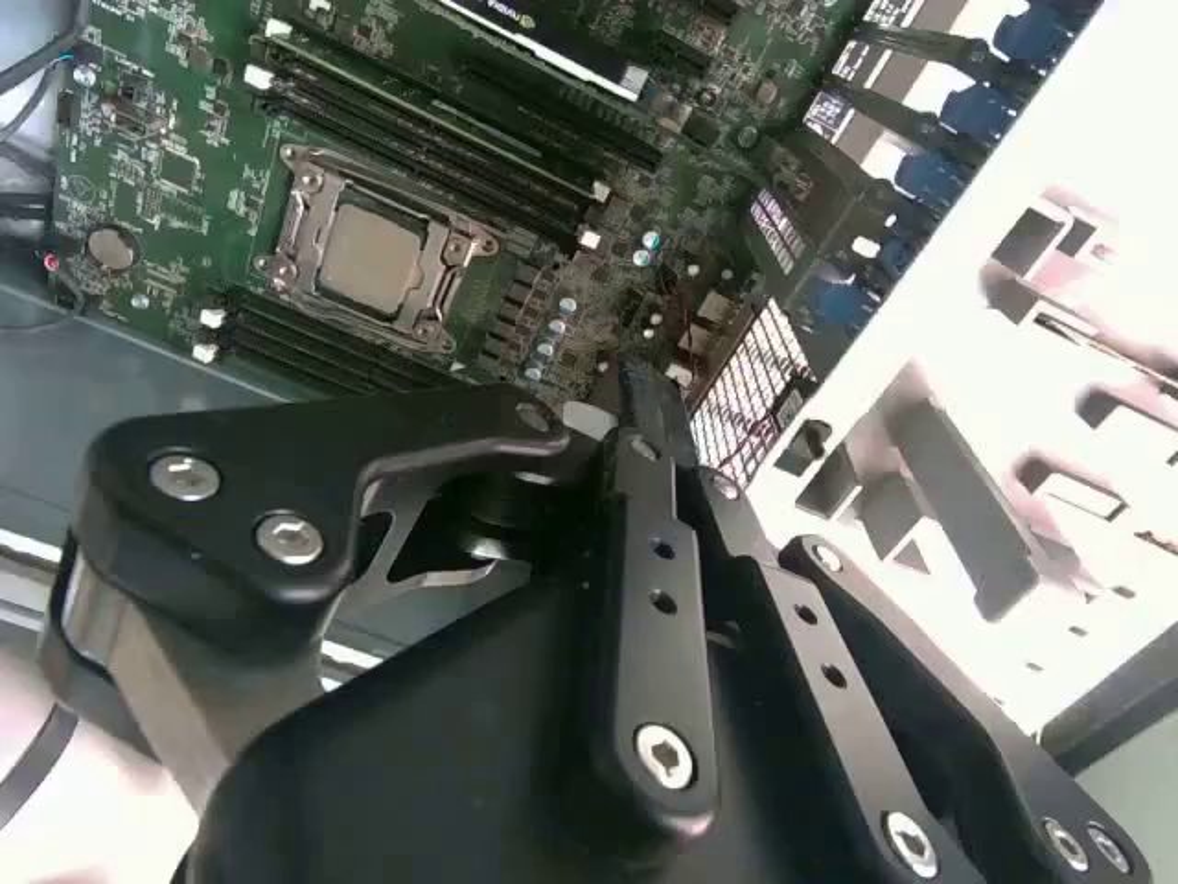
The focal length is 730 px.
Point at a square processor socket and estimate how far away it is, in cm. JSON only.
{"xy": [378, 258], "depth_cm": 33.6}
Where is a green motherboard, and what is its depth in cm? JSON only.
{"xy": [168, 166], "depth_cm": 32.4}
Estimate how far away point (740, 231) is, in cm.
31.8
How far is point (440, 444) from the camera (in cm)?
10.0
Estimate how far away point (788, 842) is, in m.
0.07
